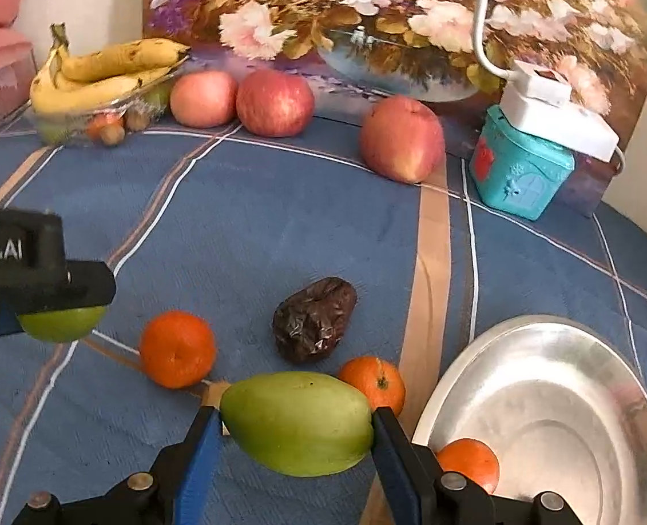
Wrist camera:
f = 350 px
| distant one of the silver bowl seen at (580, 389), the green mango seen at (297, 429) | the silver bowl |
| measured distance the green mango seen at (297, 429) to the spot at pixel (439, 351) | 0.125 m |
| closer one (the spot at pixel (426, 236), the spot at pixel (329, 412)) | the spot at pixel (329, 412) |
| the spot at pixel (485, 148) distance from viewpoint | 0.298 m |
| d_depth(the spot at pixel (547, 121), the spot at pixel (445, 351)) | 0.038 m |
